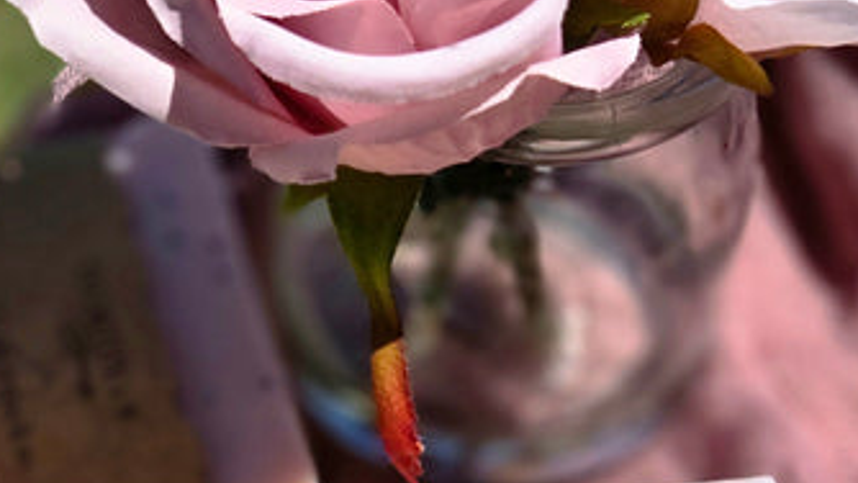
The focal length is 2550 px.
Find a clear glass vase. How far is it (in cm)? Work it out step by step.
Pixel: (540, 286)
Edge pixels: (324, 430), (756, 137)
Size in pixels = √((756 - 324)² + (430 - 137)²) = 522 px
Physical size ≈ 8.3 cm
Depth = focal length · physical size / size in pixels = 2550 · 8.3 / 522 = 40.5 cm
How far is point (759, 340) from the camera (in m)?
0.406
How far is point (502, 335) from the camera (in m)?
0.405
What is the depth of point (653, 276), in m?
0.410
